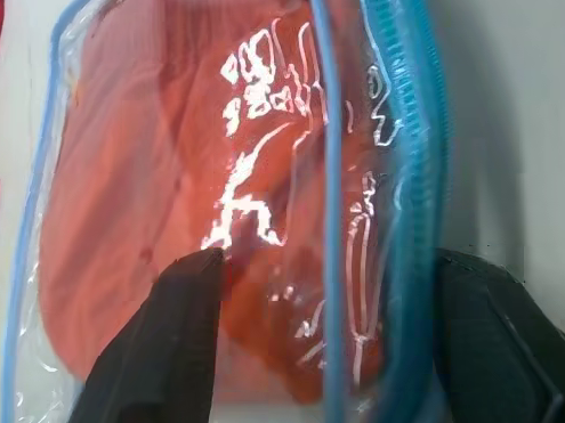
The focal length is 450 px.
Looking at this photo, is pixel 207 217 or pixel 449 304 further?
pixel 207 217

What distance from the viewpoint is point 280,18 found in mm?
119

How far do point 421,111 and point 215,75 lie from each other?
6.3cm

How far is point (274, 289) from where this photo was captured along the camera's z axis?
0.103 metres

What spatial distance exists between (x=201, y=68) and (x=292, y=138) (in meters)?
0.044

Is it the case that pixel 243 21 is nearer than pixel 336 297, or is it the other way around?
pixel 336 297

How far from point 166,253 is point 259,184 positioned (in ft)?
0.122

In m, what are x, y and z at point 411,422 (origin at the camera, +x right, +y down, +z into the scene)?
(0.025, 0.041, 0.085)

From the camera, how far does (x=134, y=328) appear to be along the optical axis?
69mm

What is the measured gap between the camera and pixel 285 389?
0.101m

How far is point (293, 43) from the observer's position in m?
0.114

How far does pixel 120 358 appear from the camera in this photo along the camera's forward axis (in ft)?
0.212

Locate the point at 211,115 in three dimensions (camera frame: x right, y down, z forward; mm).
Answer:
(-20, -27, 126)

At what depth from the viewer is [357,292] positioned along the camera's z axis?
0.280 feet

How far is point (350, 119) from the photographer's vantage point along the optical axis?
9.8cm

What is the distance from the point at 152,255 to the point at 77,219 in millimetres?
39

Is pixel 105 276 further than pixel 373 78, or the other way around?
pixel 105 276

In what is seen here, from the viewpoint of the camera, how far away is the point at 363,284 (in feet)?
0.279

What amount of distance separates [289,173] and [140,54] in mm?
80

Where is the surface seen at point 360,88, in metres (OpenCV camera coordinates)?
(0.017, -0.027, 0.099)
